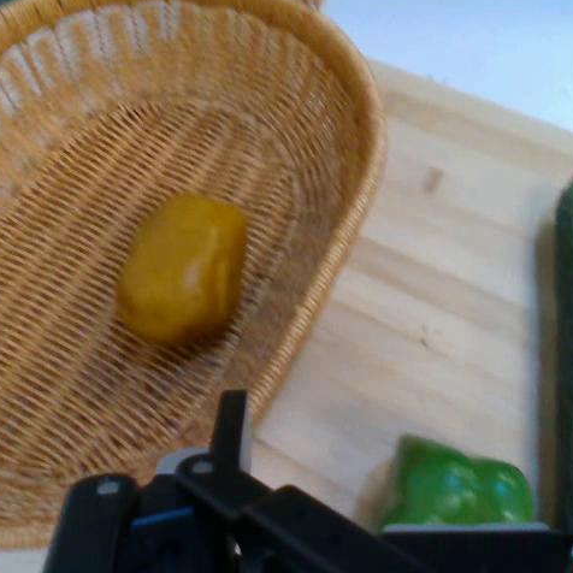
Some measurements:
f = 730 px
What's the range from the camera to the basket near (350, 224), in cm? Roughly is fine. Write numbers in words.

thirty-five centimetres

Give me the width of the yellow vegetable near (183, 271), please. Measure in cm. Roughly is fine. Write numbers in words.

six centimetres

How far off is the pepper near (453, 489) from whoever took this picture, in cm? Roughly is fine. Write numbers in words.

thirty-two centimetres

